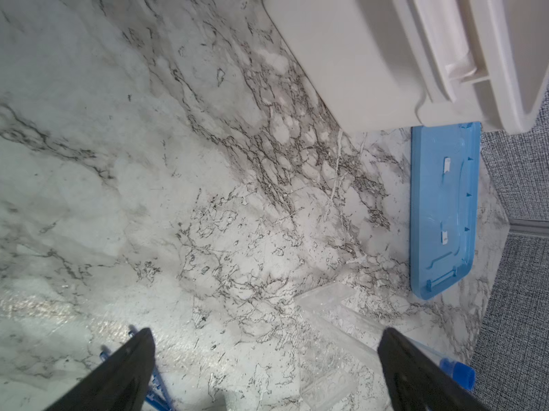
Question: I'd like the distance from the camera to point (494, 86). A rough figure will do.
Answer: 16 cm

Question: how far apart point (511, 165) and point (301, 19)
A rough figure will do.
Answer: 71 cm

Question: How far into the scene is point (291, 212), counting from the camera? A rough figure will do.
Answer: 28 cm

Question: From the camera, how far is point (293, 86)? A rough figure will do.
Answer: 27 cm

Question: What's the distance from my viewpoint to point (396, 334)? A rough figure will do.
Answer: 9 cm

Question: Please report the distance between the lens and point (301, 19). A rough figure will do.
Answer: 23 cm

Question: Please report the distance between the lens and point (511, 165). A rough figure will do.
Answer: 62 cm

